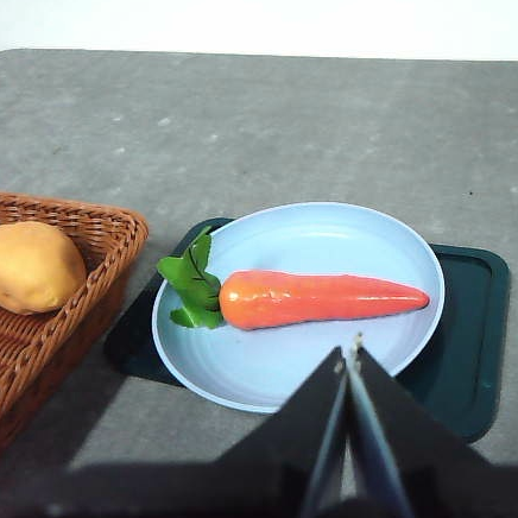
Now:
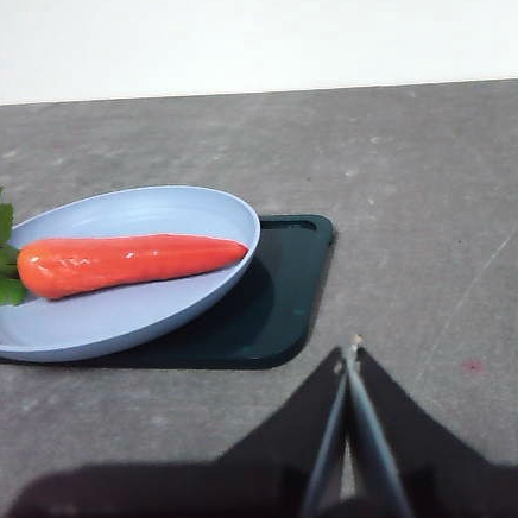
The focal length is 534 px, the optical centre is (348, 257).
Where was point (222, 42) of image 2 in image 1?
[372, 4]
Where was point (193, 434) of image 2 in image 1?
hidden
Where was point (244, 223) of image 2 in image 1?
[420, 261]
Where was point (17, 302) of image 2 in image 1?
[212, 326]
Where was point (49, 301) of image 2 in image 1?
[243, 331]
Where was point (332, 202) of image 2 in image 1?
[500, 230]
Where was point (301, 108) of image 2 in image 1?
[451, 88]
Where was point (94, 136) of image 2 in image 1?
[242, 105]
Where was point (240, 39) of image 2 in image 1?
[392, 2]
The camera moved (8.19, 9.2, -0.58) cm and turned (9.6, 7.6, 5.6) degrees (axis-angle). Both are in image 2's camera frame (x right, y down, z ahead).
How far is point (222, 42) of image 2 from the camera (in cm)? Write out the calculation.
In image 1: (372, 4)
Lens distortion: small
Without the rotation = (372, 4) rotated by (-9.6, -7.6, -5.6) degrees = (282, 108)
Parallax in y = 108 − 42 = 66 px
Pixels from centre = 108 − 257 = -149 px
Depth = (focal length × move down − pixels from centre × move ahead) ÷ parallax = (534 × 9.2 − (-149) × (-0.58)) ÷ 66 = (4912.8 − 86.42) ÷ 66 = 4826.38 ÷ 66 = 73.1 cm
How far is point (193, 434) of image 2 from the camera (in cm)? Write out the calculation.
In image 1: hidden, so can't triangulate
Estimated depth ≈ 26.9 cm
